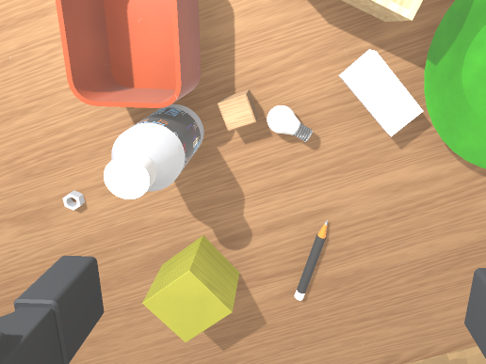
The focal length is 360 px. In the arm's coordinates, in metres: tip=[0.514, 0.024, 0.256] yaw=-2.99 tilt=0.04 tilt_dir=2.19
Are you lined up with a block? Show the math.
Block: pixel (238, 110)
Going straight down, the gripper lands at: (285, 98)
Error right in the image ≈ -0.041 m
Error up in the image ≈ -0.007 m
Image right, in the arm's axes = (cos(yaw), sin(yaw)) = (cos(-2.99), sin(-2.99)) = (-0.989, -0.151)
Image up, in the arm's axes = (-sin(yaw), cos(yaw)) = (0.151, -0.989)
Move = error right × image right + error up × image up = -0.041 × (-0.989, -0.151) + (-0.007) × (0.151, -0.989) = (0.039, 0.013) m
Target = tip + move = (0.514, 0.024) + (0.039, 0.013) = (0.553, 0.037) m
Distance to move = √(0.039² + 0.013²) = 0.041 m
Lined up (within 0.02 m)? 0.041 ≥ 0.02, so no
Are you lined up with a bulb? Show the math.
Bulb: pixel (287, 123)
Going straight down, the gripper lands at: (285, 98)
Error right in the image ≈ 0.002 m
Error up in the image ≈ -0.018 m
Image right, in the arm's axes = (cos(yaw), sin(yaw)) = (cos(-2.99), sin(-2.99)) = (-0.989, -0.151)
Image up, in the arm's axes = (-sin(yaw), cos(yaw)) = (0.151, -0.989)
Move = error right × image right + error up × image up = 0.002 × (-0.989, -0.151) + (-0.018) × (0.151, -0.989) = (-0.005, 0.017) m
Target = tip + move = (0.514, 0.024) + (-0.005, 0.017) = (0.509, 0.041) m
Distance to move = √((-0.005)² + 0.017²) = 0.018 m
Lined up (within 0.02 m)? 0.018 < 0.02, so yes
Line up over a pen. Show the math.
Pen: pixel (311, 262)
Going straight down, the gripper lands at: (285, 98)
Error right in the image ≈ 0.032 m
Error up in the image ≈ -0.173 m
Image right, in the arm's axes = (cos(yaw), sin(yaw)) = (cos(-2.99), sin(-2.99)) = (-0.989, -0.151)
Image up, in the arm's axes = (-sin(yaw), cos(yaw)) = (0.151, -0.989)
Move = error right × image right + error up × image up = 0.032 × (-0.989, -0.151) + (-0.173) × (0.151, -0.989) = (-0.058, 0.166) m
Target = tip + move = (0.514, 0.024) + (-0.058, 0.166) = (0.456, 0.190) m
Distance to move = √((-0.058)² + 0.166²) = 0.176 m
Lined up before moving (within 0.02 m)? 0.176 ≥ 0.02, so no
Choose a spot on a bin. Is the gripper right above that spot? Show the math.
Bin: pixel (125, 11)
Going straight down, the gripper lands at: (285, 98)
Error right in the image ≈ -0.139 m
Error up in the image ≈ 0.073 m
Image right, in the arm's axes = (cos(yaw), sin(yaw)) = (cos(-2.99), sin(-2.99)) = (-0.989, -0.151)
Image up, in the arm's axes = (-sin(yaw), cos(yaw)) = (0.151, -0.989)
Move = error right × image right + error up × image up = -0.139 × (-0.989, -0.151) + 0.073 × (0.151, -0.989) = (0.148, -0.051) m
Target = tip + move = (0.514, 0.024) + (0.148, -0.051) = (0.662, -0.027) m
Distance to move = √(0.148² + (-0.051)²) = 0.157 m
Lined up (within 0.02 m)? 0.157 ≥ 0.02, so no
